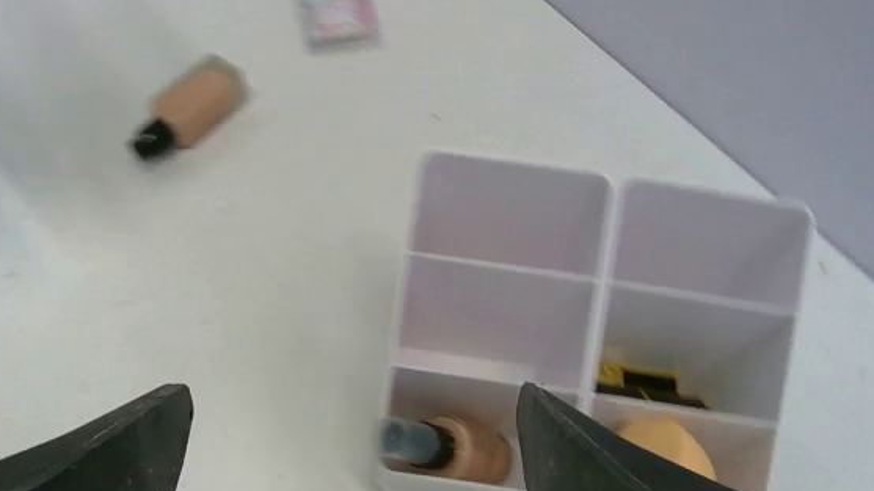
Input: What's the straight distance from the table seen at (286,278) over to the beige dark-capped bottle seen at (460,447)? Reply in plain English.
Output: Straight line: 17.9 cm.
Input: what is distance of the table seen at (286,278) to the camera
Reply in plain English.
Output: Around 42.0 cm.
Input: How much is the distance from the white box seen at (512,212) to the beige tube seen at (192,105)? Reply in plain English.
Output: About 26.2 cm apart.
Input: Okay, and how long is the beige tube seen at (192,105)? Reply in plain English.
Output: About 10.1 cm.
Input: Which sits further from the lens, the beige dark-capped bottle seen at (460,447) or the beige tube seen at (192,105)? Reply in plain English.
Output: The beige tube, I'd say.
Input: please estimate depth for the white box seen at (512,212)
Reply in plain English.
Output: The depth is 32.1 cm.
